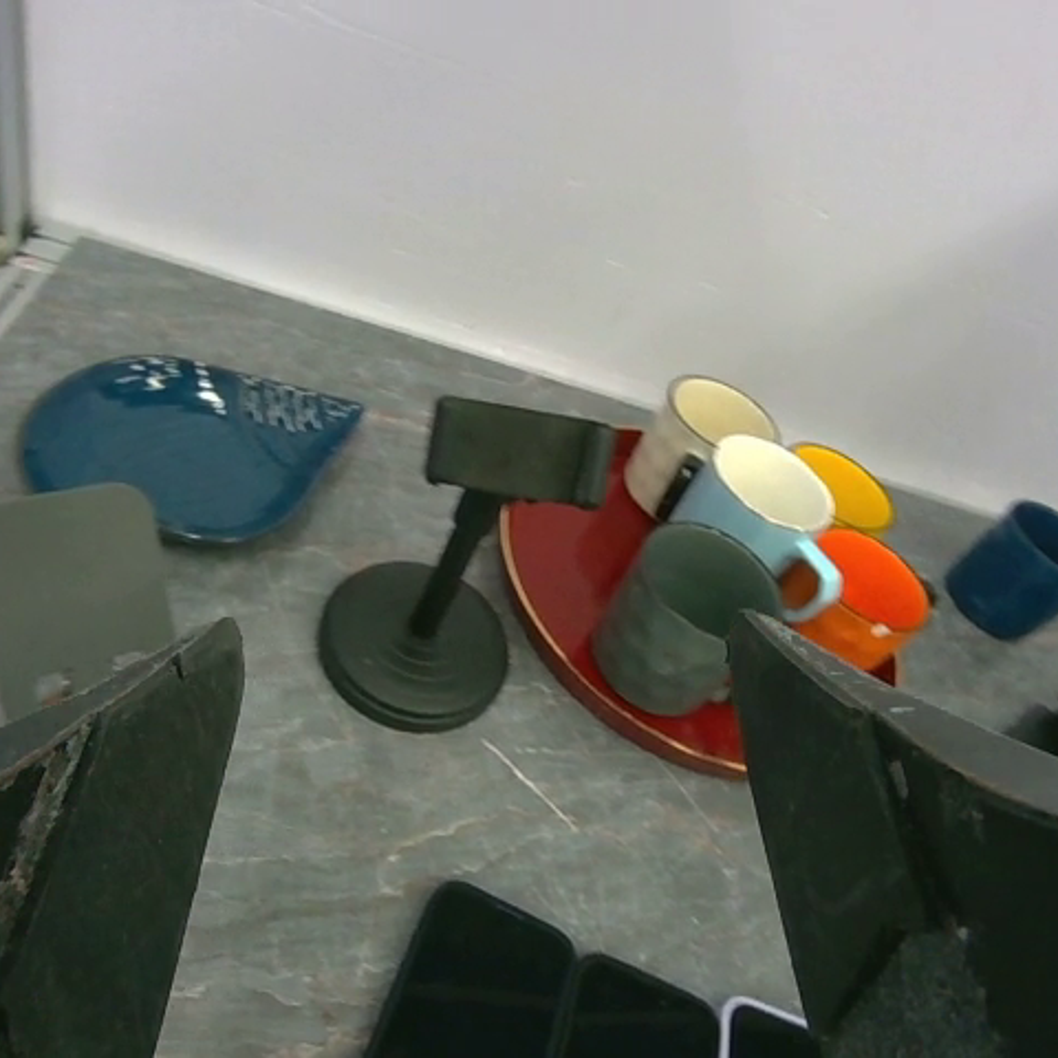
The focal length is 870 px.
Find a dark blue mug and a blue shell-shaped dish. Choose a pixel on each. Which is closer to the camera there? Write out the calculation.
Dark blue mug: at (1034, 563), depth ≈ 66.0 cm
Blue shell-shaped dish: at (225, 450), depth ≈ 54.6 cm
Compare the depths: 54.6 < 66.0
Answer: blue shell-shaped dish
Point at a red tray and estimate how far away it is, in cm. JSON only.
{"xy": [567, 556], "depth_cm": 59.8}
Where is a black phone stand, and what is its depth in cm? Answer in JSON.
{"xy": [411, 640], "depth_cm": 48.7}
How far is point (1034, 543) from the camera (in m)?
0.719
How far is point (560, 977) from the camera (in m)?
0.394
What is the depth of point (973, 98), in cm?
61.7
